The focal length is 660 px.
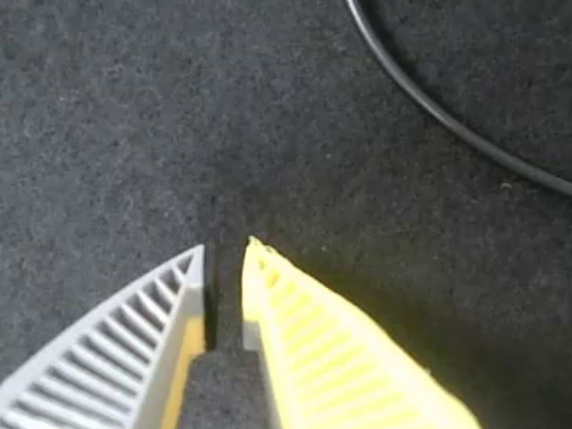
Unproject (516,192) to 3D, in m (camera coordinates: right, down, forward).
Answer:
(0.045, -0.004, 0.134)

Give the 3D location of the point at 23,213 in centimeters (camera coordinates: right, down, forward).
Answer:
(-5.8, 0.0, 14.4)

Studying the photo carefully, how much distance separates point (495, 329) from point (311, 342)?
0.048m

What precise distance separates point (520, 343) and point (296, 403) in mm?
59

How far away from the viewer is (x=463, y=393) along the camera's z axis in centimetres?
13.5

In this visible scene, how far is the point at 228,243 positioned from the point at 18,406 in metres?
0.061

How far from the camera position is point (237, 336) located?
0.139 metres

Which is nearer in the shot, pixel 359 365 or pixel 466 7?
pixel 359 365

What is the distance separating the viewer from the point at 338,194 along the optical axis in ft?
0.450

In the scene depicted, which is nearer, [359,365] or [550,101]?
[359,365]

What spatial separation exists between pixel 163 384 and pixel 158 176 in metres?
0.056

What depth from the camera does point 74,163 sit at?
14.2cm

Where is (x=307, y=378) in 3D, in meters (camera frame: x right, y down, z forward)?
(0.003, 0.023, 0.098)

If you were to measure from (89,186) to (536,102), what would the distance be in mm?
95

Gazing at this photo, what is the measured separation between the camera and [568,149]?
134 millimetres

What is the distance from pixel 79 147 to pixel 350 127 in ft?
0.195

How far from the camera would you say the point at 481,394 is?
0.135 metres

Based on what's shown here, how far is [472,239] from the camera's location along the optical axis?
135 mm

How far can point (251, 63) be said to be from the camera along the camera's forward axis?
13.9 cm

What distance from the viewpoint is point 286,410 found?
94 mm

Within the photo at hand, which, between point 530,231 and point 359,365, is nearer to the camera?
point 359,365
